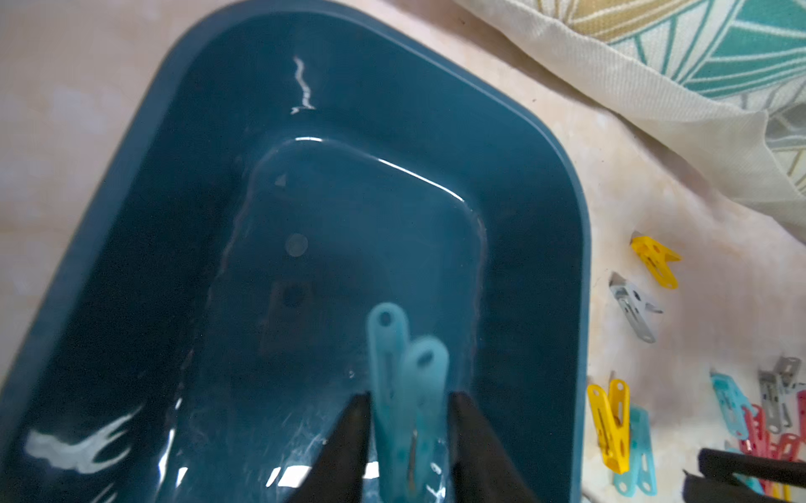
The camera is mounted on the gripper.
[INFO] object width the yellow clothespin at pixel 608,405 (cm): 2.3
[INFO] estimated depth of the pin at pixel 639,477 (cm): 21.1
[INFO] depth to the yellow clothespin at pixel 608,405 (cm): 19.6
